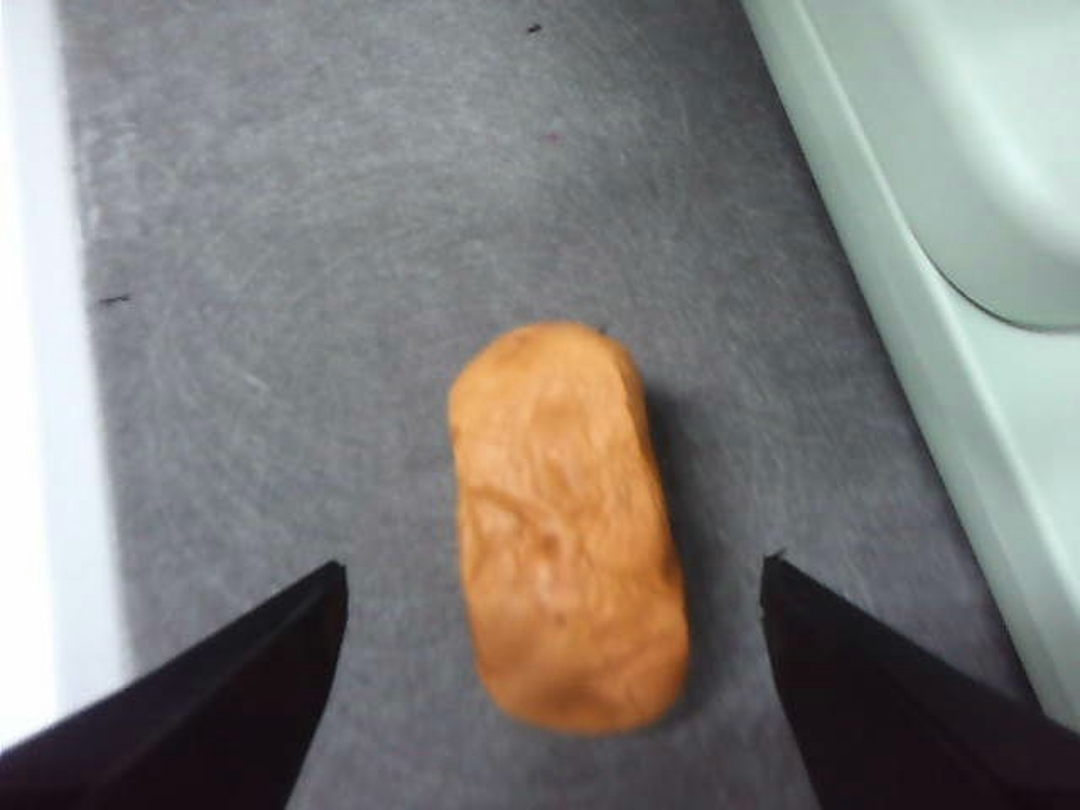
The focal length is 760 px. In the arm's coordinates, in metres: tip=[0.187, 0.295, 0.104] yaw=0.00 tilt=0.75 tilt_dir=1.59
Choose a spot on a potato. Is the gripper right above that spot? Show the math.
Potato: at (566, 525)
Where the gripper would land: (559, 613)
Error right in the picture ≈ 0.001 m
Error up in the picture ≈ 0.019 m
Picture right, in the arm's axes = (cos(yaw), sin(yaw)) = (cos(0.00), sin(0.00)) = (1.000, 0.000)
Picture up, in the arm's axes = (-sin(yaw), cos(yaw)) = (0.000, 1.000)
Move = error right * picture right + error up * picture up = 0.001 * (1.000, 0.000) + 0.019 * (0.000, 1.000) = (0.001, 0.019) m
Goal = tip + move = (0.187, 0.295) + (0.001, 0.019) = (0.188, 0.314) m
Length of the move = sqrt(0.001^2 + 0.019^2) = 0.019 m
Lined up (within 0.02 m)? 0.019 < 0.02, so yes
